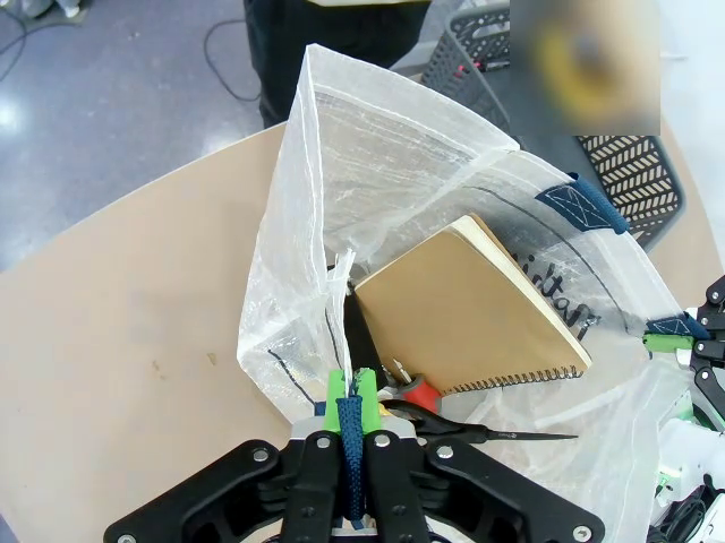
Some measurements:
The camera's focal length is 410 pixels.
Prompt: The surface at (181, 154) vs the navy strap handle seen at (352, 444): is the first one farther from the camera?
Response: Yes.

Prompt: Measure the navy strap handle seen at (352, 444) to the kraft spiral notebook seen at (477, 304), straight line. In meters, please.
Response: 0.146 meters

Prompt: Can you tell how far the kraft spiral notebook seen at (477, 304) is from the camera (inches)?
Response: Roughly 9.2 inches.

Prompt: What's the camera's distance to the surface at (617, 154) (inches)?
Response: The camera is 17.2 inches from the surface at (617, 154).

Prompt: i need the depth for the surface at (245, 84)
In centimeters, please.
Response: It's roughly 129.3 centimeters from the lens.

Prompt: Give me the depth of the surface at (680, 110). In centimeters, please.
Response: 82.6 centimeters from the camera.

